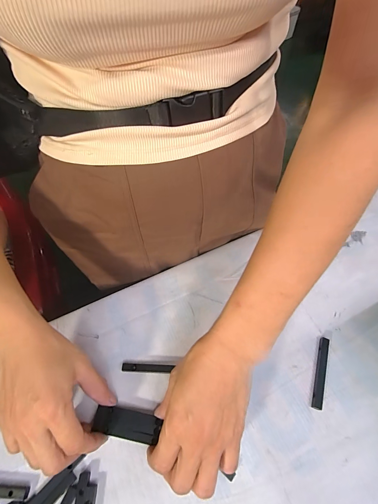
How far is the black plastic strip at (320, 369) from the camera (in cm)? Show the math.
Endpoints: (324, 337), (316, 409)
True span ≈ 8.0 cm
Span in pixels = √((324 − 316)² + (409 − 337)²) = 72 px
Focal length ≈ 260 px
Depth = focal length × true span / span in pixels = 260 × 8.0 / 72 = 28.9 cm
